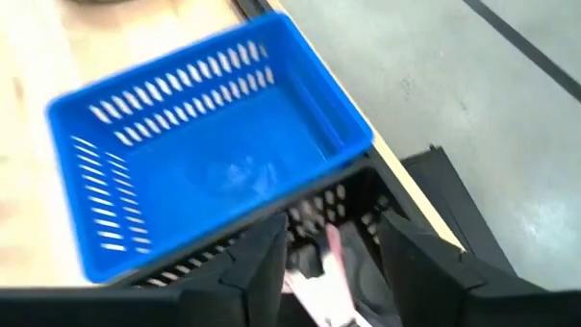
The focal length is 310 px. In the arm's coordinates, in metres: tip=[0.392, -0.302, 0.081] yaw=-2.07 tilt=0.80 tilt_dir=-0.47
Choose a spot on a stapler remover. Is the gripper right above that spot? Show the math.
Stapler remover: pixel (324, 288)
Going straight down, the gripper lands at: (328, 264)
Error right in the image ≈ -0.002 m
Error up in the image ≈ -0.013 m
Image right, in the arm's axes = (cos(yaw), sin(yaw)) = (cos(-2.07), sin(-2.07)) = (-0.479, -0.878)
Image up, in the arm's axes = (-sin(yaw), cos(yaw)) = (0.878, -0.479)
Move = error right * image right + error up * image up = -0.002 * (-0.479, -0.878) + (-0.013) * (0.878, -0.479) = (-0.010, 0.008) m
Target = tip + move = (0.392, -0.302) + (-0.010, 0.008) = (0.382, -0.294) m
Distance to move = sqrt((-0.010)^2 + 0.008^2) = 0.013 m
Lined up (within 0.02 m)? 0.013 < 0.02, so yes
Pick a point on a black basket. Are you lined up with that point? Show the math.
Black basket: pixel (332, 201)
Going straight down, the gripper lands at: (328, 264)
Error right in the image ≈ 0.002 m
Error up in the image ≈ 0.030 m
Image right, in the arm's axes = (cos(yaw), sin(yaw)) = (cos(-2.07), sin(-2.07)) = (-0.479, -0.878)
Image up, in the arm's axes = (-sin(yaw), cos(yaw)) = (0.878, -0.479)
Move = error right * image right + error up * image up = 0.002 * (-0.479, -0.878) + 0.030 * (0.878, -0.479) = (0.025, -0.016) m
Target = tip + move = (0.392, -0.302) + (0.025, -0.016) = (0.417, -0.318) m
Distance to move = sqrt(0.025^2 + (-0.016)^2) = 0.030 m
Lined up (within 0.02 m)? 0.030 >= 0.02, so no
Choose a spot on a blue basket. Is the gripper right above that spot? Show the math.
Blue basket: pixel (193, 144)
Going straight down, the gripper lands at: (328, 264)
Error right in the image ≈ -0.095 m
Error up in the image ≈ 0.084 m
Image right, in the arm's axes = (cos(yaw), sin(yaw)) = (cos(-2.07), sin(-2.07)) = (-0.479, -0.878)
Image up, in the arm's axes = (-sin(yaw), cos(yaw)) = (0.878, -0.479)
Move = error right * image right + error up * image up = -0.095 * (-0.479, -0.878) + 0.084 * (0.878, -0.479) = (0.119, 0.043) m
Target = tip + move = (0.392, -0.302) + (0.119, 0.043) = (0.511, -0.259) m
Distance to move = sqrt(0.119^2 + 0.043^2) = 0.127 m
Lined up (within 0.02 m)? 0.127 >= 0.02, so no
